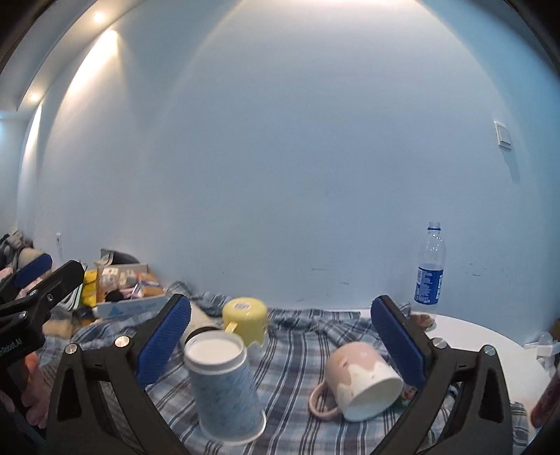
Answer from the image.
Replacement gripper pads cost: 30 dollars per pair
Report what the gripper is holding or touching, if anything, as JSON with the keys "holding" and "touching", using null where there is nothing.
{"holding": null, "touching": null}
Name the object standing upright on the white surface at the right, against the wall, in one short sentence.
It is a clear plastic bottle with a blue label.
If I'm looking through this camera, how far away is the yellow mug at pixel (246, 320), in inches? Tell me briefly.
13.8 in or so.
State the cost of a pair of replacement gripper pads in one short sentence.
A pair of replacement gripper pads costs 30 dollars.
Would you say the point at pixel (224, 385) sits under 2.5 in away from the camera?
No
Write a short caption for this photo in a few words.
Cups and mugs on plaid fabric
